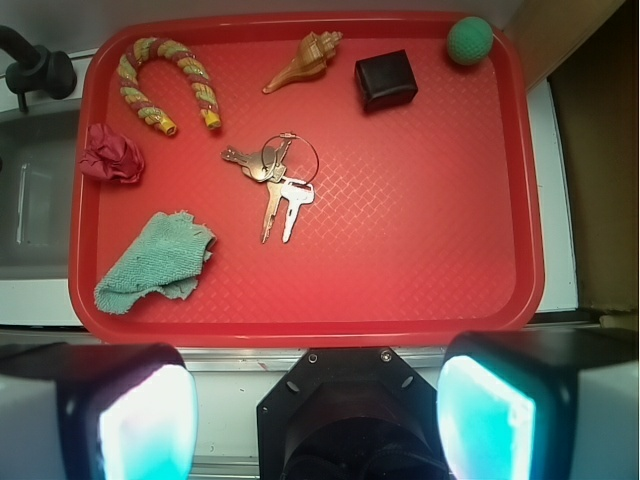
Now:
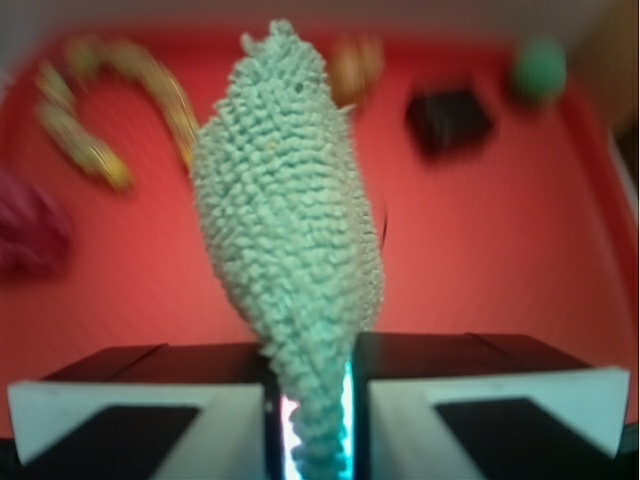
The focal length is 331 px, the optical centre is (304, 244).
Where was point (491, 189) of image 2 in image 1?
[411, 131]
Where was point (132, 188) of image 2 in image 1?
[175, 133]
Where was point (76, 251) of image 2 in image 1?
[146, 171]
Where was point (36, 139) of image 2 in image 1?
[116, 101]
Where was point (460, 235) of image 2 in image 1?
[380, 164]
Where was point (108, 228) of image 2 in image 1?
[163, 157]
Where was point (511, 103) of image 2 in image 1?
[447, 61]
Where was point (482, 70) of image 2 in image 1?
[427, 33]
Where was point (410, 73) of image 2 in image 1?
[365, 41]
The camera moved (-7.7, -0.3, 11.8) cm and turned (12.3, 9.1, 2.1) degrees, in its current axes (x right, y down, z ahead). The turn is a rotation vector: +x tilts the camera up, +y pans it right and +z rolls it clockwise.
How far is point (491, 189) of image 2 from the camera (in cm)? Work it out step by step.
Match in image 1: (411, 131)
Lens distortion: small
Corrected for the turn = (411, 131) rotated by (-12.3, -9.1, -2.1) degrees = (349, 206)
Disparity in x = 349 − 491 = -142 px
Pixels from centre = 349 − 304 = 45 px
Depth = (focal length × move right − pixels from centre × move ahead) ÷ disparity = (331 × (-7.7) − 45 × 11.8) ÷ (-142) = (-2548.7 − 531) ÷ (-142) = -3079.7 ÷ (-142) = 21.7 cm
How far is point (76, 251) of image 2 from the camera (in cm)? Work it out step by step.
Match in image 1: (146, 171)
Lens distortion: too large to triangulate
Depth ≈ 17.5 cm
